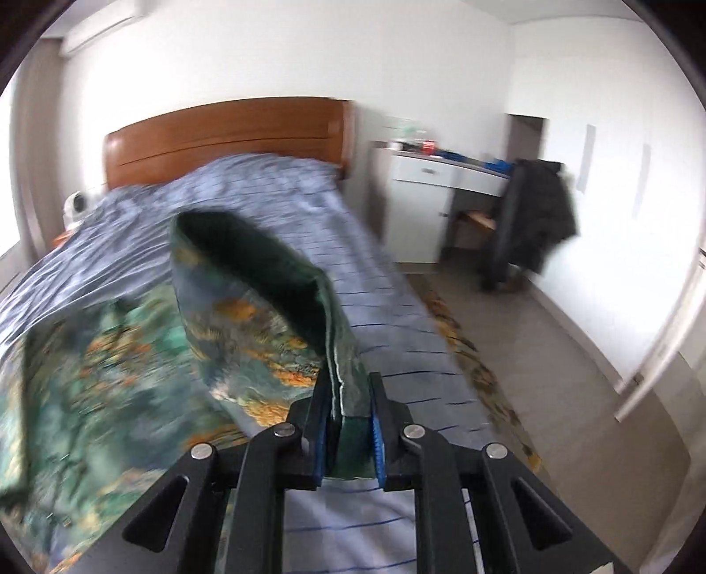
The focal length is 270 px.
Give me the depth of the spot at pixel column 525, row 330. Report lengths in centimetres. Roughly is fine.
Close to 139 cm.
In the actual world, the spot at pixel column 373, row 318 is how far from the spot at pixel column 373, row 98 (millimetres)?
Straight line: 1751 mm.
